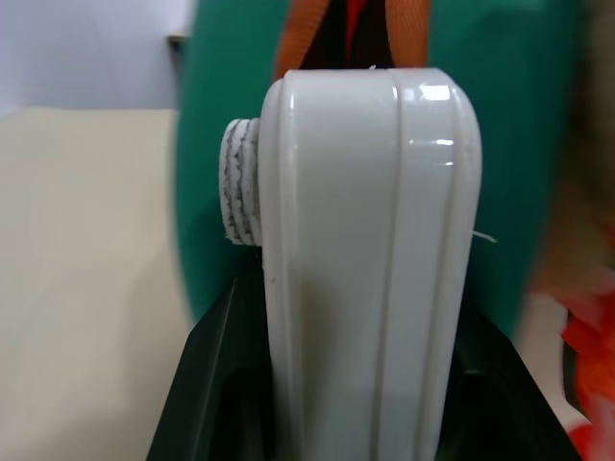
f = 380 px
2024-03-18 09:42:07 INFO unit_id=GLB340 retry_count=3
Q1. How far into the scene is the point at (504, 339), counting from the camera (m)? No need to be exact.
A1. 0.06

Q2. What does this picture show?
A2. A close-up of a glossy white object with rounded edges in front of black and green parts, with a pale surface on the left and something red on the right.

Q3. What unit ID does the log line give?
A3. GLB340

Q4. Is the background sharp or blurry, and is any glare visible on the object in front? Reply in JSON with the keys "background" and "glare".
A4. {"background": "blurry", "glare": true}

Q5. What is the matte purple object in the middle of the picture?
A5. It's glossy white, not matte purple.

